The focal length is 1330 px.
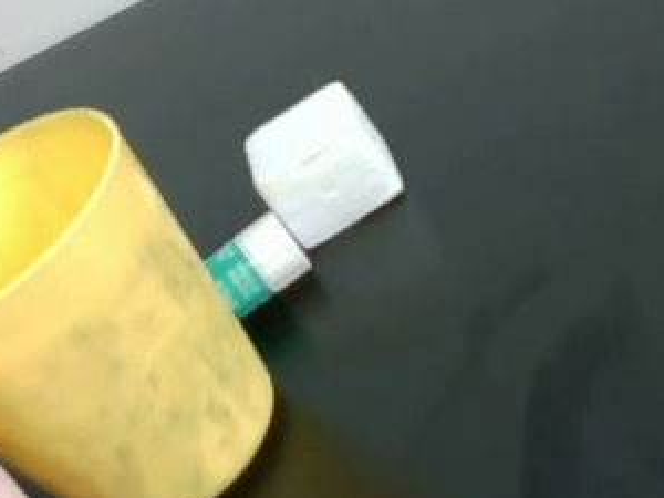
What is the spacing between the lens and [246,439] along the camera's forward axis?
28.5 centimetres

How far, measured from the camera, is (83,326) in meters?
0.25

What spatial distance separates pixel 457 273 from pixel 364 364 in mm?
29

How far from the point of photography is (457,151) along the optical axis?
12.93 inches

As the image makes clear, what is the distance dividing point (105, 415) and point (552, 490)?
8.7 cm

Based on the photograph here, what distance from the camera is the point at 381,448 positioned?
26.9cm

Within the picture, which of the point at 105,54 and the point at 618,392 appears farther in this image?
the point at 105,54

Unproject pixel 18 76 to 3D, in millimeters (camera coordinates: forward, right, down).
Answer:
(511, -117, -64)

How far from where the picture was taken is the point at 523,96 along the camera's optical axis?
13.02 inches

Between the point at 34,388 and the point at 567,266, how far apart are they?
11.1 centimetres

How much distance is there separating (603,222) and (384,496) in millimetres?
76

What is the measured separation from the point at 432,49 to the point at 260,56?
0.07m

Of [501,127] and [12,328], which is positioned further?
[501,127]

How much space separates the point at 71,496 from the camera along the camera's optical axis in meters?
0.28

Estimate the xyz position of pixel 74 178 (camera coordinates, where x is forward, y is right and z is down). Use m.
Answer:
(0.290, -0.055, -0.015)

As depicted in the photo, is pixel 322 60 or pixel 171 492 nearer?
pixel 171 492

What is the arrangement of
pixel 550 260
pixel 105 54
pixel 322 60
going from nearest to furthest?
pixel 550 260 < pixel 322 60 < pixel 105 54

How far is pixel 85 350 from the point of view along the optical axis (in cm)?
24.9

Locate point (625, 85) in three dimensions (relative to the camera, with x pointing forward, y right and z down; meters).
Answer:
(0.312, 0.069, -0.038)

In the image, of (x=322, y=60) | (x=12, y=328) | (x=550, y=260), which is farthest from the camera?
(x=322, y=60)

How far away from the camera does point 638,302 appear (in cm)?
26.1

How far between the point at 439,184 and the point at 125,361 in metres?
0.10

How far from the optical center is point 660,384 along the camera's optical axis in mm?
244
